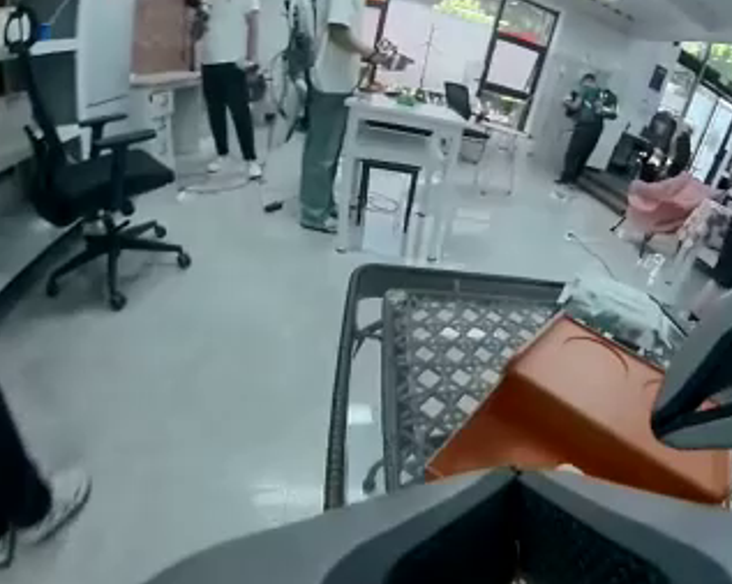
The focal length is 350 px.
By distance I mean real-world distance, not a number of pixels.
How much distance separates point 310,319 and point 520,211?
232.3cm

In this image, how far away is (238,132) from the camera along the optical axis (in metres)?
2.750

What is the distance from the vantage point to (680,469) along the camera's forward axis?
7.73 inches

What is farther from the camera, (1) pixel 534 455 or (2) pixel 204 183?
(2) pixel 204 183

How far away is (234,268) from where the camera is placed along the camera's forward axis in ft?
5.896

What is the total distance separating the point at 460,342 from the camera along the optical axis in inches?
18.11

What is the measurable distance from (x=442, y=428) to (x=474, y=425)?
0.039 meters

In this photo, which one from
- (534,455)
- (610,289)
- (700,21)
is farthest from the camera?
(700,21)

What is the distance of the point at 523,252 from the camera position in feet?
7.339

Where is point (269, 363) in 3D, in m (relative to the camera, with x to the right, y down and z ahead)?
(-0.359, 0.256, 1.331)

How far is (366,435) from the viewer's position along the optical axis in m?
0.359

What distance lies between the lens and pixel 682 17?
7.381ft

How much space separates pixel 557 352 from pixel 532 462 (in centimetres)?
12.1

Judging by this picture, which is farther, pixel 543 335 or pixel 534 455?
pixel 543 335

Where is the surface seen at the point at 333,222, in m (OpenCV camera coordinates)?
(-0.206, -0.421, 2.214)

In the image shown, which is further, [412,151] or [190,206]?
[190,206]

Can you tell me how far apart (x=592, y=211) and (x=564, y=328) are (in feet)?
12.711

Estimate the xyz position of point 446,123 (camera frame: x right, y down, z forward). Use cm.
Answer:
(34.0, -81.0, 155.2)

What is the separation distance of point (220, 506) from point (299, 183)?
2.374 meters

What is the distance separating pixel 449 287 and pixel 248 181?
2.591 m

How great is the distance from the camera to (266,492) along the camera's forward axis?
94.2 centimetres

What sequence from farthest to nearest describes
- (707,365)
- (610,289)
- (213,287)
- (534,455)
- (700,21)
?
(700,21), (213,287), (610,289), (534,455), (707,365)

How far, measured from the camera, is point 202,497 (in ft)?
3.015
